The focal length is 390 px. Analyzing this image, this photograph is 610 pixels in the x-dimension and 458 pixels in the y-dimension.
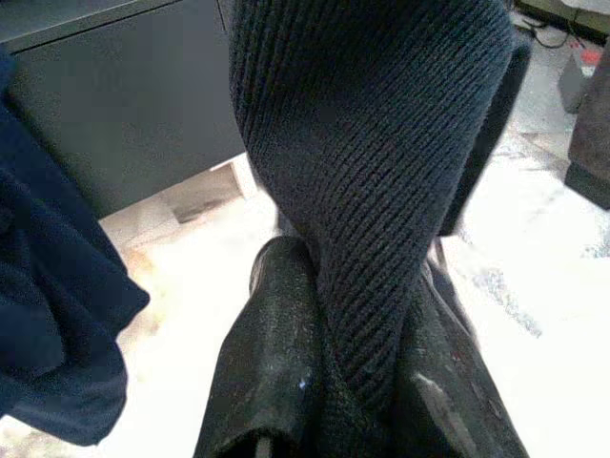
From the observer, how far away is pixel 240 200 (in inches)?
39.21

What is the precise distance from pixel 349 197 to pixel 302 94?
21 millimetres

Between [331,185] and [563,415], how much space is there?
0.794 m

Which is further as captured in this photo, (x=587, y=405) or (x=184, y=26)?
(x=587, y=405)

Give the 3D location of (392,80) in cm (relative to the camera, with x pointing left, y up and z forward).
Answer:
(-1.3, 2.4, 6.2)

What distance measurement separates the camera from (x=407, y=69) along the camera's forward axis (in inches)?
2.42

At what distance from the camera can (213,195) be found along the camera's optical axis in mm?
1016

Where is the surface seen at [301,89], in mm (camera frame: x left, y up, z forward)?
(1, 24, 67)

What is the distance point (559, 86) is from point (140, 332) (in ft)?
4.298

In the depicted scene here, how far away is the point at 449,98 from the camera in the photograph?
6.0cm

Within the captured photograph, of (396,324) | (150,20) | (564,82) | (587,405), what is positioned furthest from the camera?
(564,82)

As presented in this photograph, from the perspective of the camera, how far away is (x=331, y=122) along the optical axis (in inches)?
2.58

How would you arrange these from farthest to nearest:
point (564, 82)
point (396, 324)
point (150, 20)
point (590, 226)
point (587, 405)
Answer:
point (564, 82) > point (590, 226) > point (587, 405) > point (150, 20) > point (396, 324)

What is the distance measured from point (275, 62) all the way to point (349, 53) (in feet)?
0.041

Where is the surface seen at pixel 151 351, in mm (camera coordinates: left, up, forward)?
(326, -252, 785)

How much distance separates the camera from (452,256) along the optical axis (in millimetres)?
844

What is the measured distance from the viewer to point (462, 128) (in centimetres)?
6.0

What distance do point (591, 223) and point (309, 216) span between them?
1.013 meters

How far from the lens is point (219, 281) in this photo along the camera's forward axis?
86.6cm

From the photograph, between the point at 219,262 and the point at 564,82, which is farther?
the point at 564,82

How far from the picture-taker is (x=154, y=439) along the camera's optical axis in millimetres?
687

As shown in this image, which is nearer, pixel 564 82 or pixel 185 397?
pixel 185 397

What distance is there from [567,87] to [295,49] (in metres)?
1.315
